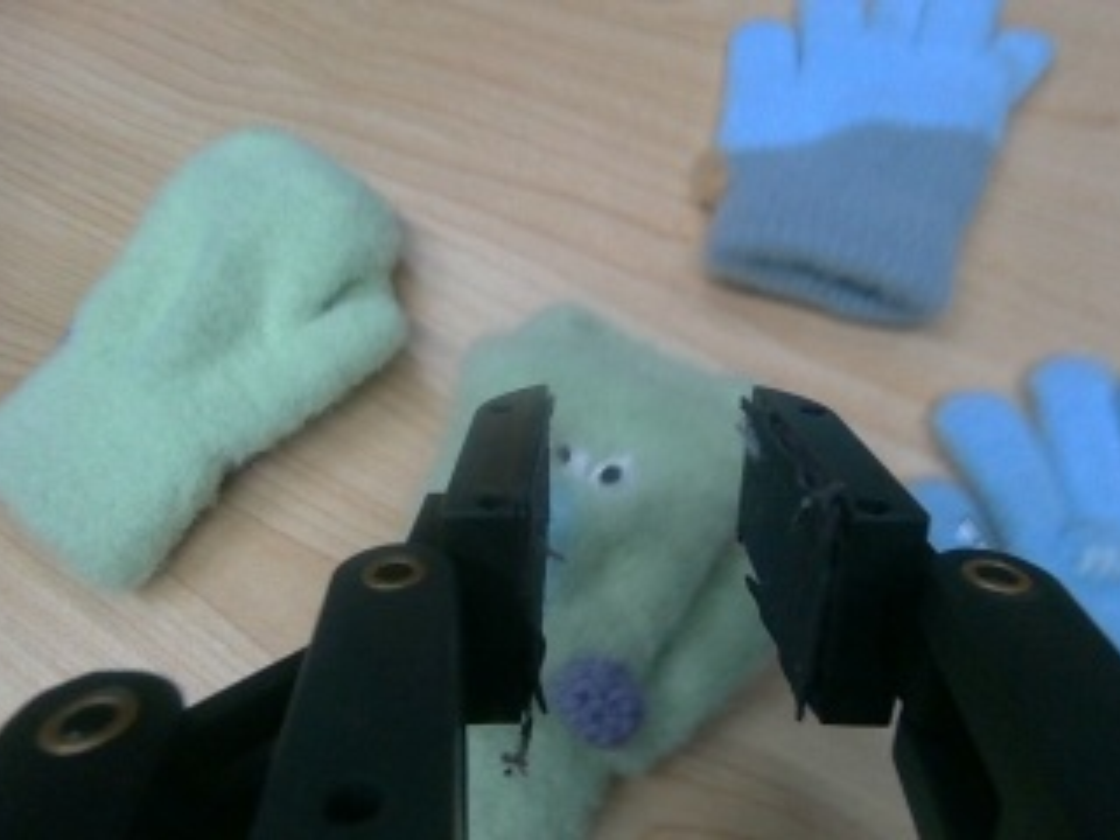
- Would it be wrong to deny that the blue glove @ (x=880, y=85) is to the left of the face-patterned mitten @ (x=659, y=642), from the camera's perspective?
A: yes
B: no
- B: no
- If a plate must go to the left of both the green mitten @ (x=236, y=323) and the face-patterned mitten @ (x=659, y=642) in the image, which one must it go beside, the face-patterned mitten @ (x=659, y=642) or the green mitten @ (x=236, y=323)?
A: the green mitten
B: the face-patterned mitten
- A: the green mitten
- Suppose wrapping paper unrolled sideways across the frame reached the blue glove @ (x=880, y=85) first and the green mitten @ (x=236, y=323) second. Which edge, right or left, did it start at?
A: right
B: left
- A: right
